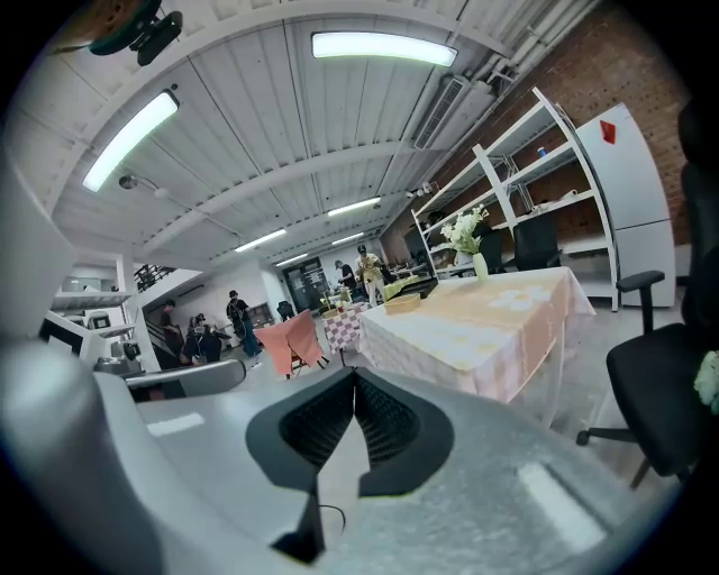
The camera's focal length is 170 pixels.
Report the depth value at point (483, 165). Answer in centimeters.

Its depth is about 145.0 cm.

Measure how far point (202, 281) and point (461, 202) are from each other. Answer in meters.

Straight line: 7.492 m.

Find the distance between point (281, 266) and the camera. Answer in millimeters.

The camera is 5383 mm from point (281, 266).

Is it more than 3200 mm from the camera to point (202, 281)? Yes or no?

yes

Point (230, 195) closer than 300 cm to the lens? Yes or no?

yes

